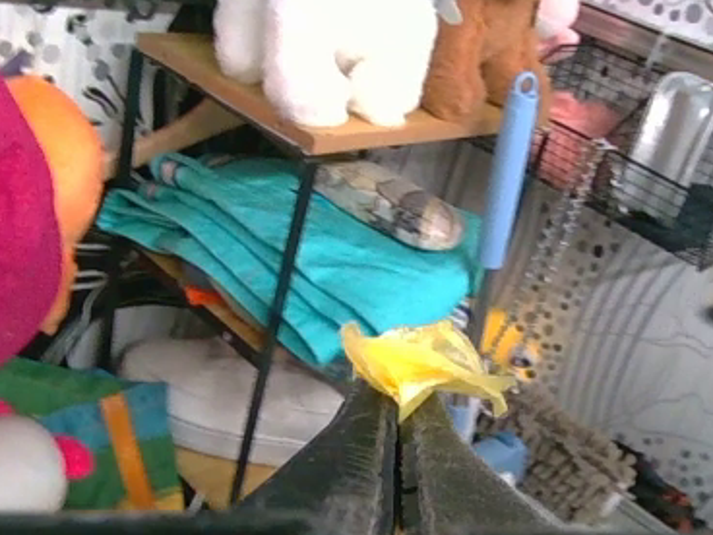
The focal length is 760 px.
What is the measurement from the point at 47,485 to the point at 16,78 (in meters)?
0.28

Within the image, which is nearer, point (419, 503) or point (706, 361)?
point (419, 503)

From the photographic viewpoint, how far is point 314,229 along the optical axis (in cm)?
58.9

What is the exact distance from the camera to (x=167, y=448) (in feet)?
2.13

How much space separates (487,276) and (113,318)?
36.3 cm

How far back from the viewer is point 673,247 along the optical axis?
0.67 meters

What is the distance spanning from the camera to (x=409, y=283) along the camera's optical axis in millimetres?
577

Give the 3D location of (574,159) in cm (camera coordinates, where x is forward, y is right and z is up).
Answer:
(69.0, 20.2, 9.9)

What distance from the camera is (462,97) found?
0.57 m

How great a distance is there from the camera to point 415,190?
2.107 ft

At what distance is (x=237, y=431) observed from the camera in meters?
0.67

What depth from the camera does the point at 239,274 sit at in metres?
0.55

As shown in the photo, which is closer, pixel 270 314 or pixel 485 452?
pixel 270 314

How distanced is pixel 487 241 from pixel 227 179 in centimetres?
21.8

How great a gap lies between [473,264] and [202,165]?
236 millimetres

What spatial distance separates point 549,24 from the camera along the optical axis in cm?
74.5

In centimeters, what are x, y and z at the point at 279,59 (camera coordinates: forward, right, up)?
(48.4, -4.7, 13.1)

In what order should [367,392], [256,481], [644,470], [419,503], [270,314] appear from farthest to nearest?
[644,470], [256,481], [270,314], [367,392], [419,503]

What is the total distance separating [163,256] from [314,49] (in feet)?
0.73

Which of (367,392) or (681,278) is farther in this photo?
(681,278)

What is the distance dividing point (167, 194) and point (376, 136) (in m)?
0.21

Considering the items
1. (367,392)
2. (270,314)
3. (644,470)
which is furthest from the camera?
(644,470)

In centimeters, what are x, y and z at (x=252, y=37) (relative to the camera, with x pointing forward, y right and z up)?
(51.1, -6.8, 15.1)
